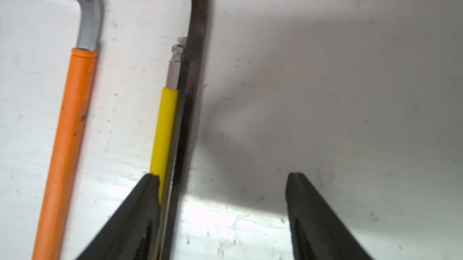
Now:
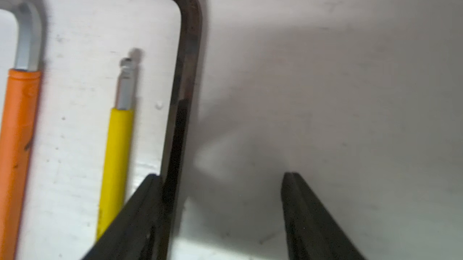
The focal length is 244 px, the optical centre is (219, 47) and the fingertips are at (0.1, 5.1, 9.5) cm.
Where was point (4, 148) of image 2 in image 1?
[65, 117]
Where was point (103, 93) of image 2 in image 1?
[153, 72]
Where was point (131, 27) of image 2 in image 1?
[180, 15]
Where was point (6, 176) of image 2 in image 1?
[66, 142]
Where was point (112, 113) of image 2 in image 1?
[163, 92]
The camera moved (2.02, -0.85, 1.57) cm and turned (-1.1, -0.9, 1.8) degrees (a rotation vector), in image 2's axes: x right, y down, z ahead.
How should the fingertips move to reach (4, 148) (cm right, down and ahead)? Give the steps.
In image 1: (65, 117)
Lens distortion: small
Corrected for the turn = (65, 117) rotated by (1.1, 0.9, -1.8) degrees = (73, 116)
Disparity in x = 73 - 4 = 69 px
Pixels from centre = 73 - 219 = -146 px
Depth = (focal length * move right - pixels from centre * move ahead) / disparity = (244 * 2.02 - (-146) * 1.57) / 69 = (492.88 - (-229.22)) / 69 = 722.1 / 69 = 10.5 cm
Right of the camera ~ -9.3 cm
Down from the camera ~ 4.1 cm
From the fingertips = (right, down, depth) - fingertips = (-9.3, 4.1, 10.5) - (0.1, 5.1, 9.5) = (-9.4, -1.0, 1.0) cm
Between the fingers? no
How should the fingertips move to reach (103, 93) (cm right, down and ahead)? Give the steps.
In image 1: (153, 72)
Lens distortion: small
Corrected for the turn = (153, 72) rotated by (1.1, 0.9, -1.8) degrees = (158, 69)
Disparity in x = 158 - 103 = 55 px
Pixels from centre = 158 - 219 = -61 px
Depth = (focal length * move right - pixels from centre * move ahead) / disparity = (244 * 2.02 - (-61) * 1.57) / 55 = (492.88 - (-95.77)) / 55 = 588.65 / 55 = 10.7 cm
Right of the camera = (x - centre x) * depth / focal length = (103 - 219) * 10.7 / 244 = -5.1 cm
Down from the camera = (y - centre y) * depth / focal length = (93 - 47) * 10.7 / 244 = 2.0 cm
From the fingertips = (right, down, depth) - fingertips = (-5.1, 2.0, 10.7) - (0.1, 5.1, 9.5) = (-5.2, -3.1, 1.2) cm
Between the fingers? no
